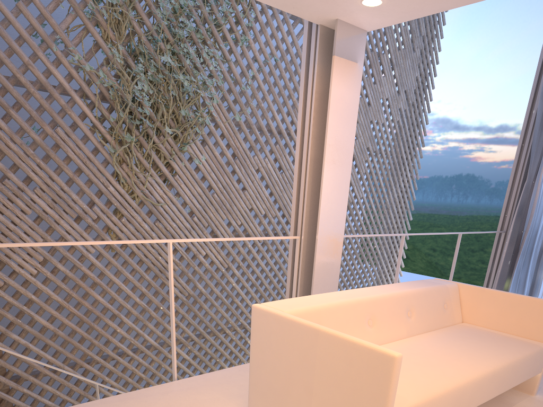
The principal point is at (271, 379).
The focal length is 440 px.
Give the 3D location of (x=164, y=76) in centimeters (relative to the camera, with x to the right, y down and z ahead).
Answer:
(-63, -176, 254)

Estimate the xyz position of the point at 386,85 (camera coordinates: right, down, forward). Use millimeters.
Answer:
(1093, -2786, 4136)

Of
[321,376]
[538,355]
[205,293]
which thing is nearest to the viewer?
[321,376]

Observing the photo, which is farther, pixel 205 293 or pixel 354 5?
pixel 205 293

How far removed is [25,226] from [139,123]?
880mm

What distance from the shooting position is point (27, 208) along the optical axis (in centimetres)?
231

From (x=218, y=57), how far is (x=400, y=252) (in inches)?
71.1

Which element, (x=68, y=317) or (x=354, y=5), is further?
(x=68, y=317)

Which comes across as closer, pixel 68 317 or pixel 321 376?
pixel 321 376

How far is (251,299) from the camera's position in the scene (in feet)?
12.5

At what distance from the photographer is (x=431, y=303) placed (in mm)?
1618

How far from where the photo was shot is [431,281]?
1732 millimetres

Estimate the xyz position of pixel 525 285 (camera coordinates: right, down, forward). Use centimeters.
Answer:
(167, -61, 287)

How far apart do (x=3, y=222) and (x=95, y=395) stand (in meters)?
1.20

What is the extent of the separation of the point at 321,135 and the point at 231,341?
2.31 metres

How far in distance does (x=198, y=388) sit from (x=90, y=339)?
5.17 ft

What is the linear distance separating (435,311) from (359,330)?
44 cm

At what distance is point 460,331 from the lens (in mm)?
1594

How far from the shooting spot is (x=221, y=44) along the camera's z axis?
2.81 m

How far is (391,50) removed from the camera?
403 cm

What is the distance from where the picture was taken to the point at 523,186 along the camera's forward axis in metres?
2.76

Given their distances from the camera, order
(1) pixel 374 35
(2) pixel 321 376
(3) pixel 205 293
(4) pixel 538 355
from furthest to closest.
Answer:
1. (1) pixel 374 35
2. (3) pixel 205 293
3. (4) pixel 538 355
4. (2) pixel 321 376

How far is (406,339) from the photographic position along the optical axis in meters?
1.49
